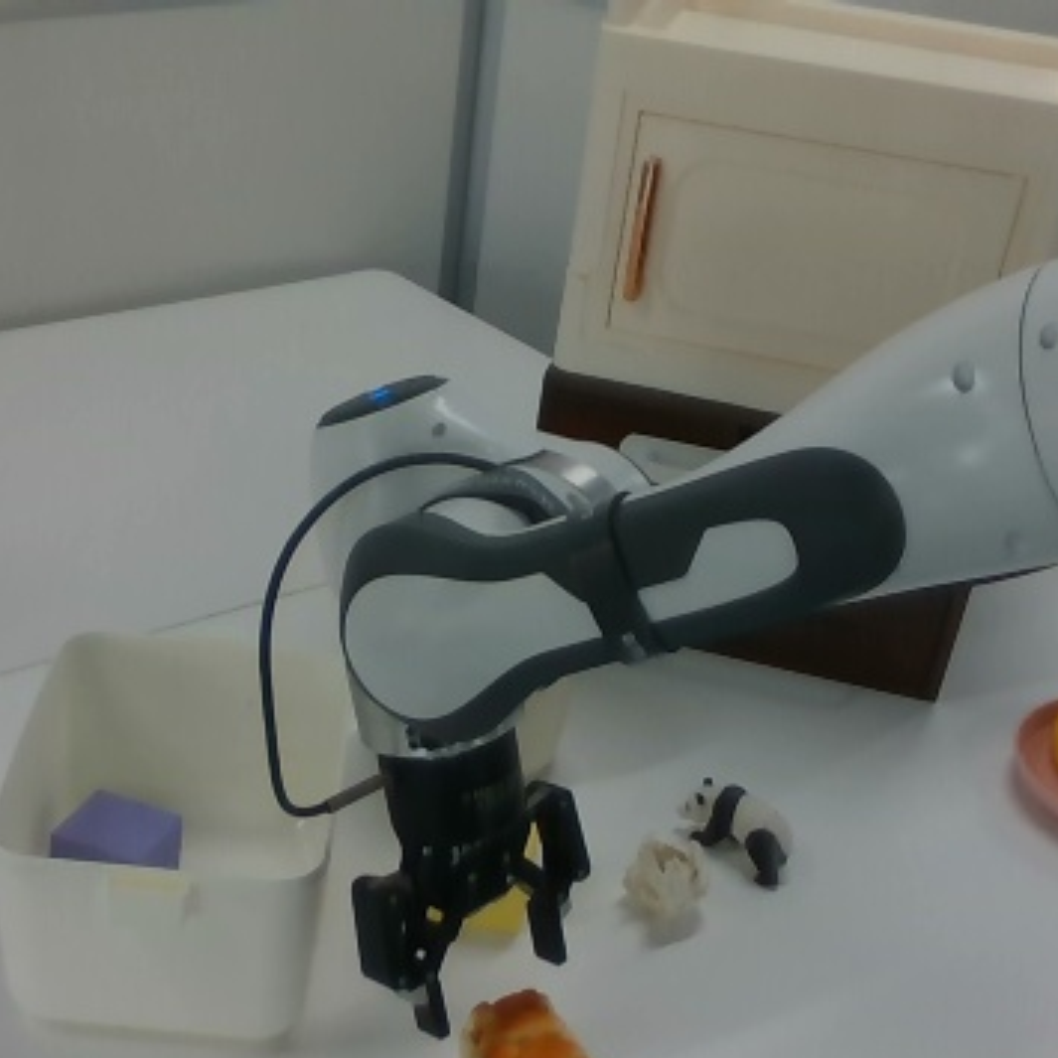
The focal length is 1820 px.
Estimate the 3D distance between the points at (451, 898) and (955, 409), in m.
0.411
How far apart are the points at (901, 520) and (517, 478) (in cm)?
20.1
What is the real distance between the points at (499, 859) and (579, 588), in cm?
28.8
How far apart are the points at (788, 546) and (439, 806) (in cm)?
30.6
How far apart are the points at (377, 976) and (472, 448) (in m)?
0.291
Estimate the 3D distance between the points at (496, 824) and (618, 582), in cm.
25.7
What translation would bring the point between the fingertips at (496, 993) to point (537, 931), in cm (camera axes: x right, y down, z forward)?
2.5, -3.3, 2.1
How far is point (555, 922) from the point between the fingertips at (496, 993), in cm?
5.2
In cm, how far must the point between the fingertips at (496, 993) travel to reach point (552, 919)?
5.2
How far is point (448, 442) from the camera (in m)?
0.844
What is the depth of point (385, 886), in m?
0.939
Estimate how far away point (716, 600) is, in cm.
69.2
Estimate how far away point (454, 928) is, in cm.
96.2
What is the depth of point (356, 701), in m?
0.924
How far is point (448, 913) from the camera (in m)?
0.958
